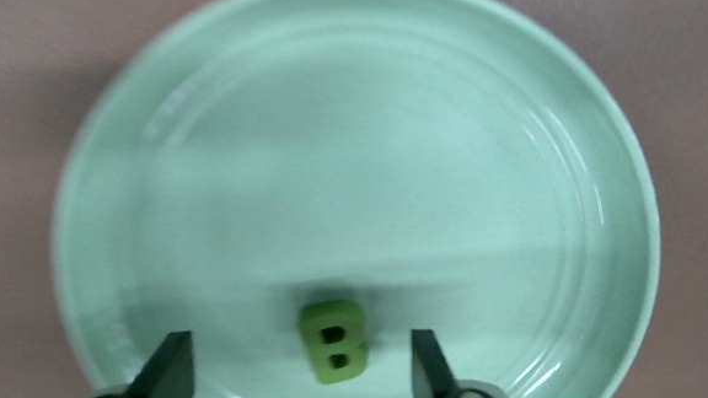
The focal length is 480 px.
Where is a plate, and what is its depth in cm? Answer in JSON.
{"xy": [376, 140], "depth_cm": 16.5}
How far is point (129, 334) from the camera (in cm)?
17.9
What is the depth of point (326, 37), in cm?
15.4
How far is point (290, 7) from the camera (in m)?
0.142
